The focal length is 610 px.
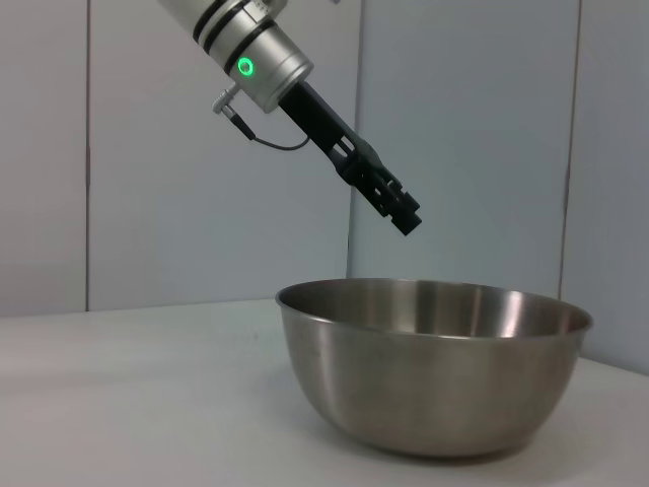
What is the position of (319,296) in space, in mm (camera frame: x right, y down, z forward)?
(-10, 44, 518)

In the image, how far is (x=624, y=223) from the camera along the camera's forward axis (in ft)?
2.113

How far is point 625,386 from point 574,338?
272 millimetres

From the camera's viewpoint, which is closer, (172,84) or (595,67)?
(595,67)

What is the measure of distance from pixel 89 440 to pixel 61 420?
0.046 meters

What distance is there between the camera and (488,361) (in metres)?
0.348

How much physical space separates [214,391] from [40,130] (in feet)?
1.454

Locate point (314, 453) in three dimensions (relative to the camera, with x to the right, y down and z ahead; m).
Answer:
(-0.011, 0.135, 0.400)

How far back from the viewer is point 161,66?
828 millimetres

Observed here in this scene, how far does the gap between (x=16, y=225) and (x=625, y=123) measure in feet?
2.316

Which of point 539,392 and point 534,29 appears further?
point 534,29

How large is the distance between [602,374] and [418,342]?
0.365 meters

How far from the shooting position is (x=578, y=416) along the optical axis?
0.498 metres

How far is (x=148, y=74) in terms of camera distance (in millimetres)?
819

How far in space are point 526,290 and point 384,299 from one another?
0.909 ft

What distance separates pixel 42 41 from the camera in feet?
2.451

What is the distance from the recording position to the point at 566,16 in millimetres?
689

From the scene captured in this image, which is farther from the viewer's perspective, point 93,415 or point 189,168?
point 189,168

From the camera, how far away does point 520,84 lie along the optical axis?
2.441 feet

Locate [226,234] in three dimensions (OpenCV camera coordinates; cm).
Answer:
(-15.6, -1.5, 91.4)

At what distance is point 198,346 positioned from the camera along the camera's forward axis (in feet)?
2.161

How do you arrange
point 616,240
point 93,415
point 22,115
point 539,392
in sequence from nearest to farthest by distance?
point 539,392 → point 93,415 → point 616,240 → point 22,115

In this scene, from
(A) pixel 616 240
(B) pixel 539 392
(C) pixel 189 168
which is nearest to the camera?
(B) pixel 539 392
